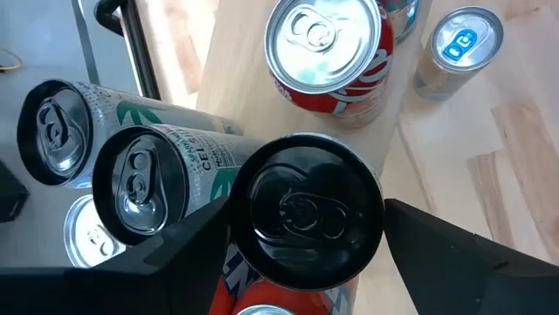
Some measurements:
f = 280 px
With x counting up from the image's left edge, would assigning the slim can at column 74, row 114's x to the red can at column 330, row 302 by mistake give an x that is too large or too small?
too small

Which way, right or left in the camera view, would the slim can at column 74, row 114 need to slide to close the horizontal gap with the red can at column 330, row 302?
right

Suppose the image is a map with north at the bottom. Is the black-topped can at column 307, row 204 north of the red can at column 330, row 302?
no

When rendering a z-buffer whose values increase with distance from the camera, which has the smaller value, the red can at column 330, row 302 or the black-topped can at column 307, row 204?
the black-topped can

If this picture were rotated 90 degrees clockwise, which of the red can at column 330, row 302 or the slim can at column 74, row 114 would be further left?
the red can

